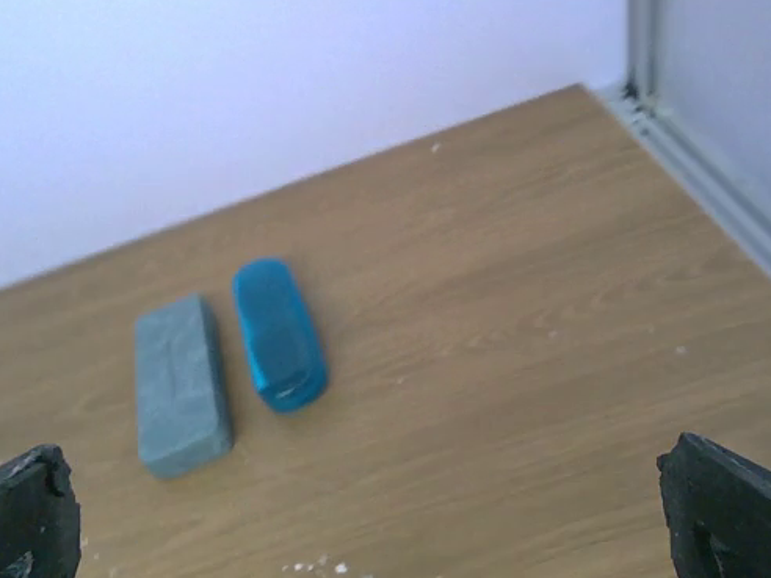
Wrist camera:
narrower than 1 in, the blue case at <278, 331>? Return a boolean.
false
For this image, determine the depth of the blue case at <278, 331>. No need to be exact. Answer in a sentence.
I'd estimate 19 in.
